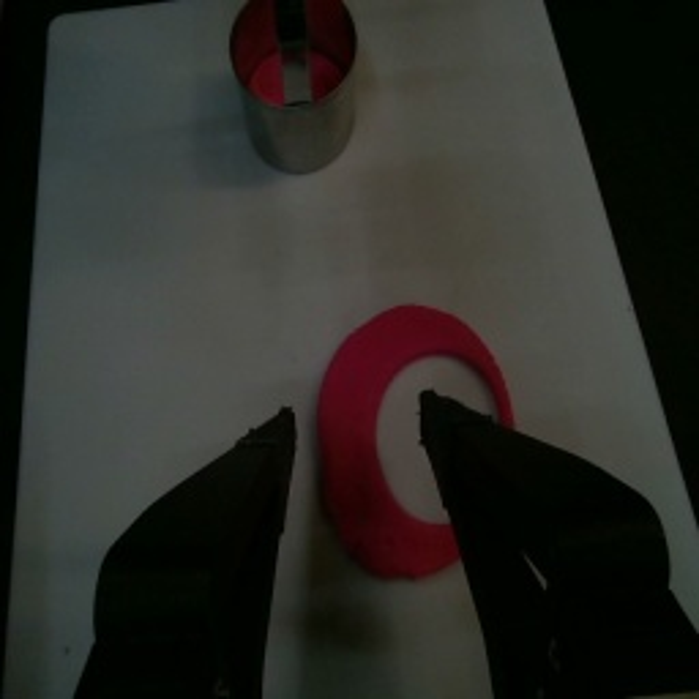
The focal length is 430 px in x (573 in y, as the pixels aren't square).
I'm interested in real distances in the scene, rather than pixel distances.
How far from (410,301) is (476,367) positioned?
0.038 m

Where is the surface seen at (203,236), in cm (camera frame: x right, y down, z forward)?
(-7.3, -4.3, 21.2)

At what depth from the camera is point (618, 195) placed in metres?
0.211

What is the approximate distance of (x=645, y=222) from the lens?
0.207m

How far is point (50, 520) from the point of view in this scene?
17.9 cm

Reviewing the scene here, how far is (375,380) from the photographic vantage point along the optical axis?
0.188m

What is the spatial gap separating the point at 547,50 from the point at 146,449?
0.838 ft

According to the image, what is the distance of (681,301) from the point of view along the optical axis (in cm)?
19.7

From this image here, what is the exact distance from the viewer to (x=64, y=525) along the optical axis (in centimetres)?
17.9

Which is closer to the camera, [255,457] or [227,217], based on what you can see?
[255,457]

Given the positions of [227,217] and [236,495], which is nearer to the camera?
[236,495]

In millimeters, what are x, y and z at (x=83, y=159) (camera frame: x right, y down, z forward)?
(-140, -75, 222)

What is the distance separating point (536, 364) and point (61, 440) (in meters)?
0.214

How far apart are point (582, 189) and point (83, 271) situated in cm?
24.9

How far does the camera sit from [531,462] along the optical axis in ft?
0.302

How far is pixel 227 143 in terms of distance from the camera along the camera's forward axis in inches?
8.82

